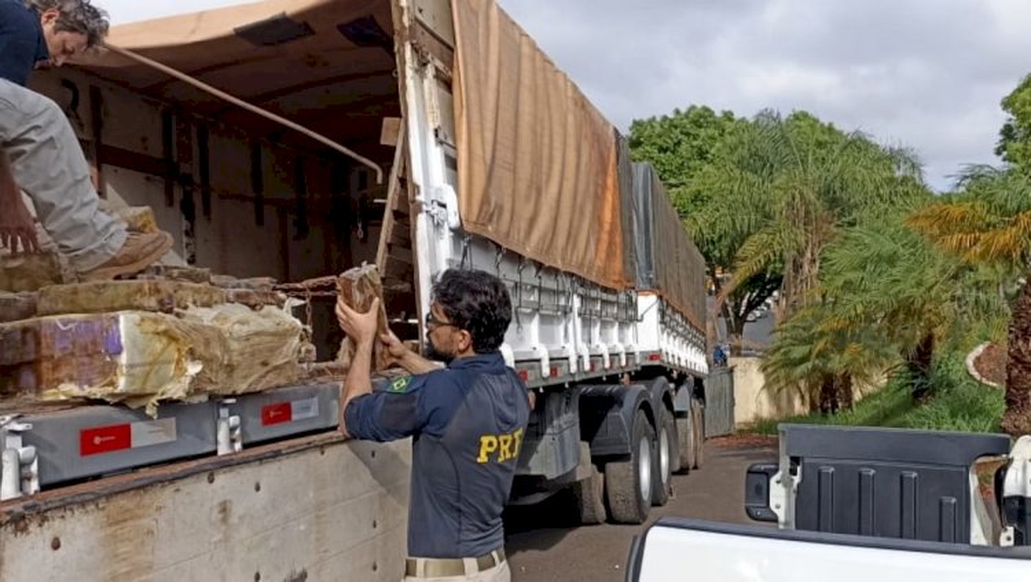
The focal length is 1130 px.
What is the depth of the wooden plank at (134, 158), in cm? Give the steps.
Endpoints: (96, 152), (165, 168)
Actual size ≈ 42.4 cm
Apparent size = √((165 − 96)² + (168 − 152)²) = 71 px
Depth = focal length × actual size / apparent size = 1130 × 42.4 / 71 = 674.8 cm
